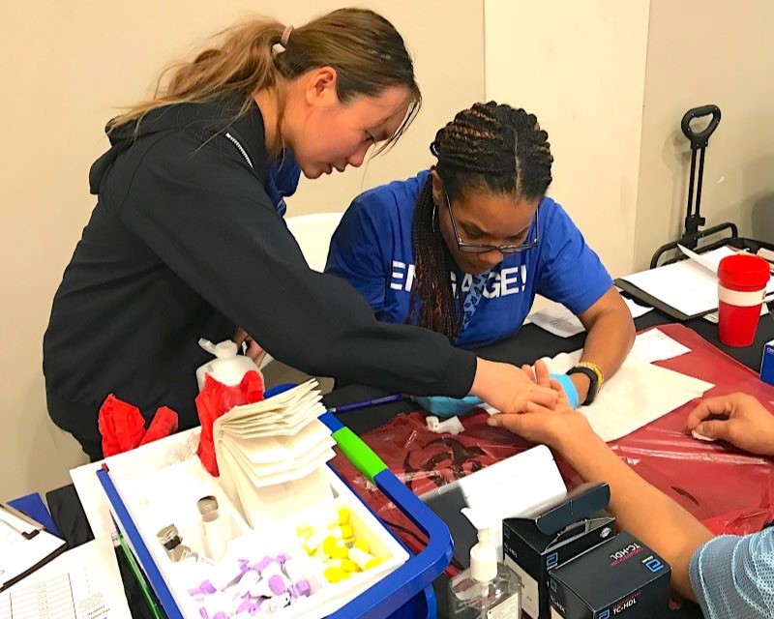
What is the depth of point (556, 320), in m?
1.550
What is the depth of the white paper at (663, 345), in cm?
141.7
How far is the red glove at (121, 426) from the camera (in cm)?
94.7
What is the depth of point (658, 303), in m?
1.609
